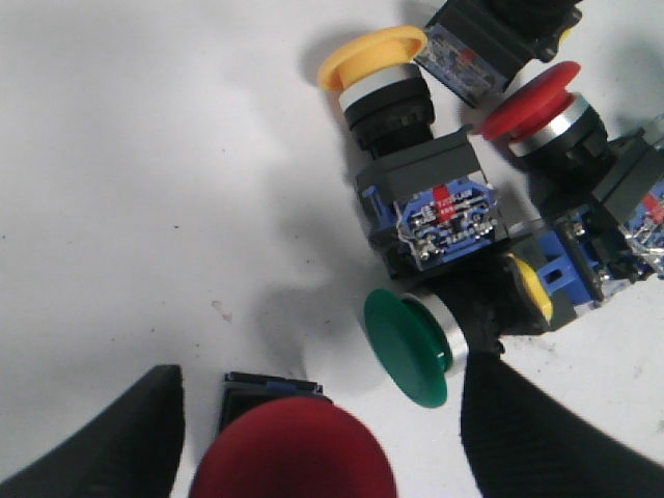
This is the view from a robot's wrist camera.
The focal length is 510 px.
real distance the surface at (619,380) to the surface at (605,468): 6.8 inches
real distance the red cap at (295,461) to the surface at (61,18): 6.5 inches
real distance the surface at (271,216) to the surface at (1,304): 3.5 inches
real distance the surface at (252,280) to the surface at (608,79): 7.2 inches
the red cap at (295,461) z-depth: 3.8 inches
